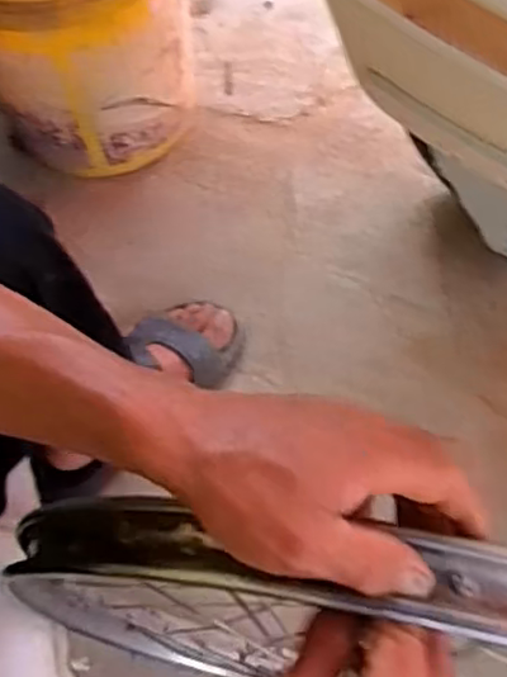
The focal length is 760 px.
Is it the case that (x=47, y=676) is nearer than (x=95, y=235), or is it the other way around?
(x=47, y=676)

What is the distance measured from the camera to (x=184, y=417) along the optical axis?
0.35 metres

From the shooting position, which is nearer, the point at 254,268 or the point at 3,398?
the point at 3,398

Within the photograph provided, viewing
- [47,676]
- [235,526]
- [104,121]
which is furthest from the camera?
[104,121]

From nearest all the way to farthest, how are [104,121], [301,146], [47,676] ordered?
[47,676], [104,121], [301,146]

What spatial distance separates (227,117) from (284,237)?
217mm

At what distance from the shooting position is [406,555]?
346mm

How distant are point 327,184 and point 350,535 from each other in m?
0.75

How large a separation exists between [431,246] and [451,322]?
0.343ft

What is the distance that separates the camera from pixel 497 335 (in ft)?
3.02

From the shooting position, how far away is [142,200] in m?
1.02

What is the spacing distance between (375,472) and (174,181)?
759 mm

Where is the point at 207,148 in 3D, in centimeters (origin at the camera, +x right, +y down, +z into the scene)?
(-6.6, -26.9, 105.3)

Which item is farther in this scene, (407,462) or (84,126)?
(84,126)

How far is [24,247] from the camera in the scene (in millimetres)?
490

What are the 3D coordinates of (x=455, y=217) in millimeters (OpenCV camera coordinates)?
(266, -159, 977)

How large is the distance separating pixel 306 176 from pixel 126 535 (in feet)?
2.30

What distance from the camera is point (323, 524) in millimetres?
331

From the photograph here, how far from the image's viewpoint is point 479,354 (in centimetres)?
91.9

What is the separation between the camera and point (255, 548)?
1.087 ft

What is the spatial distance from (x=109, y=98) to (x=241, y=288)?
291mm

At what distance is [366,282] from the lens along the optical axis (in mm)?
978

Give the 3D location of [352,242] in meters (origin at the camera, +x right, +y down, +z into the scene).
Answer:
(0.133, -0.128, 0.999)
